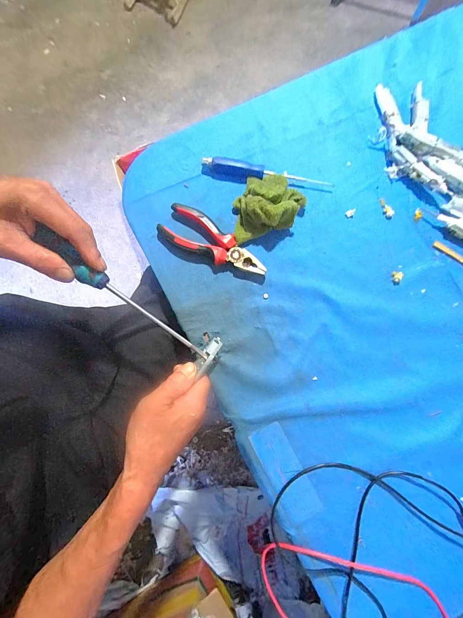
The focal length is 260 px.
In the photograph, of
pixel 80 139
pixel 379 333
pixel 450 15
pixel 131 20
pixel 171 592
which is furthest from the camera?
pixel 131 20

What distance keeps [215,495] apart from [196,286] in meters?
0.722

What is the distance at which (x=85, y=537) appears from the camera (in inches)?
9.59

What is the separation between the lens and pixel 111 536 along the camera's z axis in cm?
23.8

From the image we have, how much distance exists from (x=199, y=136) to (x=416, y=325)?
414mm

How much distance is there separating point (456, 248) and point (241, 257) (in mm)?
306

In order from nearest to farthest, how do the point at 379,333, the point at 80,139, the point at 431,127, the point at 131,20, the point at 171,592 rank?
the point at 379,333 → the point at 431,127 → the point at 171,592 → the point at 80,139 → the point at 131,20

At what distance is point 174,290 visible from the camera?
1.151ft

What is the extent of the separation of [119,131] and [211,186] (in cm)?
108.7

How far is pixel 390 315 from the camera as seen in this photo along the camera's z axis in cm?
34.7

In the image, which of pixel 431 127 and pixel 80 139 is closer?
pixel 431 127

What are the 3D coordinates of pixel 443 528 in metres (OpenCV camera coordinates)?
(0.244, 0.253, 0.295)

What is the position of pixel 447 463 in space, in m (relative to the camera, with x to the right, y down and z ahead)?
(0.264, 0.188, 0.312)

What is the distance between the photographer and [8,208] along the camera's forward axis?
0.232m

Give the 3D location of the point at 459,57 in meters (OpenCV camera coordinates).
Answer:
(0.387, -0.426, 0.435)

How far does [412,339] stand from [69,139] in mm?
1458

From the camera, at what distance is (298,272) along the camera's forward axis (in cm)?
35.9

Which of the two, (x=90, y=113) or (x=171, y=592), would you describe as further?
(x=90, y=113)

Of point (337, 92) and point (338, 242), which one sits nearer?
point (338, 242)

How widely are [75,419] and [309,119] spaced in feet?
1.804

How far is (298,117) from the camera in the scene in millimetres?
396

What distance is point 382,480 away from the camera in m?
0.308

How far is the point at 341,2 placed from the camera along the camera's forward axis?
4.342 ft
